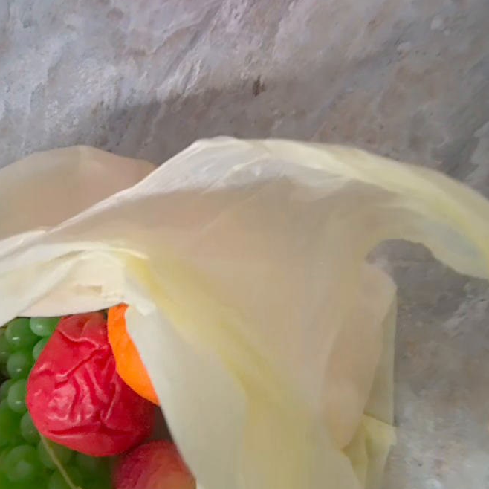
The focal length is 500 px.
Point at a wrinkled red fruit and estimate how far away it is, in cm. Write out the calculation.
Position in the image: (89, 412)
Edges: (50, 338), (116, 454)
Size in the image = √((116 - 50)² + (454 - 338)²) = 133 px
Real size ≈ 6.3 cm
Distance from the camera = focal length × real size / size in the image = 500 × 6.3 / 133 = 23.7 cm
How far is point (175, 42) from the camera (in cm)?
31.7
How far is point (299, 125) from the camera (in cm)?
26.1
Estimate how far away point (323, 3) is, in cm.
26.1
